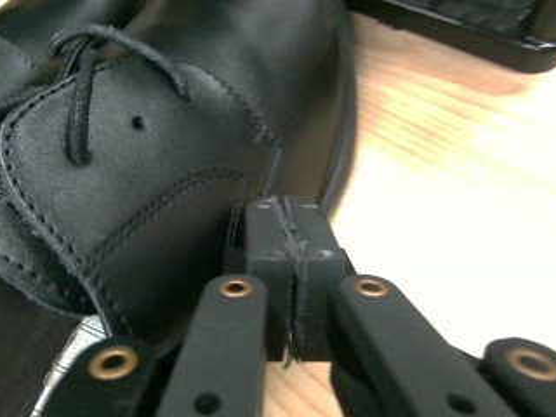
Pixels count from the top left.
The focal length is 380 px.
Q1. distance from camera to the surface at [284, 398]? [m]
A1. 0.140 m.

Q2. Using depth, how far is the surface at [304, 374] from the surface at [551, 376]? [m]
A2. 0.097 m.

Q3. How much farther away does the surface at [304, 374] sit than the surface at [332, 330]? [m]
A3. 0.064 m.

Q4. From the camera, how far is the surface at [494, 61]? [m]
A4. 0.169 m.

Q5. Does the camera see the surface at [509, 33] from a shorter distance than the surface at [551, 376]?
A5. No.

Q6. Could you estimate how far the surface at [72, 247] is from the camera? [m]
A6. 0.068 m.

Q7. The surface at [284, 398] from the surface at [72, 247], distance? [m]
A7. 0.103 m.

